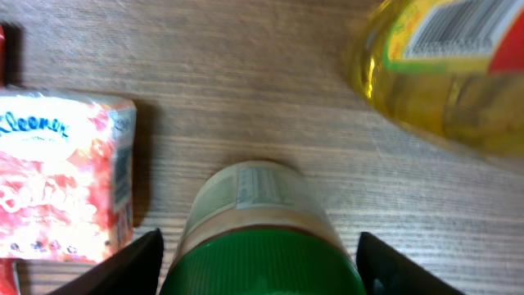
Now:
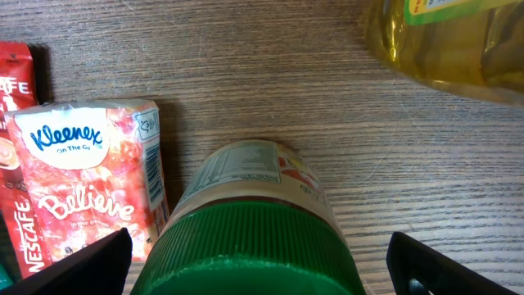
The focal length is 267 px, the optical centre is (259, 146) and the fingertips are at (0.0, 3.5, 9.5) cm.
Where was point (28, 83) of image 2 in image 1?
out of view
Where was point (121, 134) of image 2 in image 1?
[93, 131]
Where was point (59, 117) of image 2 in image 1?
[26, 104]
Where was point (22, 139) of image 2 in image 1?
out of view
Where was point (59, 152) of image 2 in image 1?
[20, 140]
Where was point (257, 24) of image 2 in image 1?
[246, 40]
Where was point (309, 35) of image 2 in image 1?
[294, 60]
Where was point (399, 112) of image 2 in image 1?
[369, 142]
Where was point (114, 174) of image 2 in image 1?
[79, 171]
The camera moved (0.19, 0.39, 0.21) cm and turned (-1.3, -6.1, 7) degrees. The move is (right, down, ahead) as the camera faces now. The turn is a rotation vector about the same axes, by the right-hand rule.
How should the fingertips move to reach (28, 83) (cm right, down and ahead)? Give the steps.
Match in image 1: out of view, so can't triangulate
Depth by eye ≈ 11.7 cm
Right of the camera ≈ -10.3 cm
Down from the camera ≈ -2.8 cm
Offset = (right, down, depth) - fingertips = (-10.3, -2.8, 11.7) - (0.0, 3.5, 9.5) = (-10.3, -6.3, 2.2) cm
Is that point where the fingertips would close? no
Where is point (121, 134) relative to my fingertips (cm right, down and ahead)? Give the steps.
Match in image 1: (93, 131)
Lens distortion: small
Without the rotation = (93, 131) rotated by (1.3, 6.1, -7) degrees = (129, 143)
Shift in y = 143 - 134 = 9 px, too small to triangulate
Depth by eye ≈ 10.7 cm
Right of the camera = (x - centre x) · depth / focal length = (121 - 259) · 10.7 / 267 = -5.5 cm
Down from the camera = (y - centre y) · depth / focal length = (134 - 146) · 10.7 / 267 = -0.5 cm
Offset = (right, down, depth) - fingertips = (-5.5, -0.5, 10.7) - (0.0, 3.5, 9.5) = (-5.5, -4.0, 1.2) cm
Is that point where the fingertips would close? no
